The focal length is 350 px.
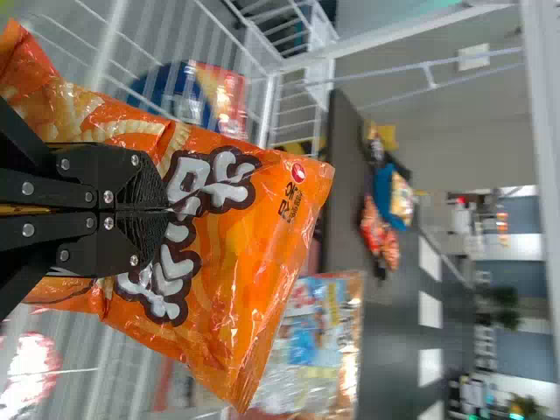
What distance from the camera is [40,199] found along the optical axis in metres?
0.102

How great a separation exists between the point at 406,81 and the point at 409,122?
8.14 inches

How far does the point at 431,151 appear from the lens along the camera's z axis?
1.741 m

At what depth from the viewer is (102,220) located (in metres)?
0.128

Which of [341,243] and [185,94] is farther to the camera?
[341,243]

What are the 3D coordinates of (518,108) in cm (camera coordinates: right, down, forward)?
(96.9, -41.1, 141.1)

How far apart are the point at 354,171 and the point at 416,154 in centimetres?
58.6

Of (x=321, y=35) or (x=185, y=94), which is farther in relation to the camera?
(x=321, y=35)

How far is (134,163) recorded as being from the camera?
146 millimetres

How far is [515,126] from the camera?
147.4 cm

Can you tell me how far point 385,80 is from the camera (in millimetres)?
1771

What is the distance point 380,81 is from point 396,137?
32.4 centimetres

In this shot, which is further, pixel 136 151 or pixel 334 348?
pixel 334 348

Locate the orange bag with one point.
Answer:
(237, 254)

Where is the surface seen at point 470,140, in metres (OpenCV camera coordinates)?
(0.877, -0.319, 1.612)

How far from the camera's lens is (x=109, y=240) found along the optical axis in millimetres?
131

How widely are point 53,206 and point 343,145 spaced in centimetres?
127.2

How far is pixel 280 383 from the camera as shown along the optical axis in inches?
12.65
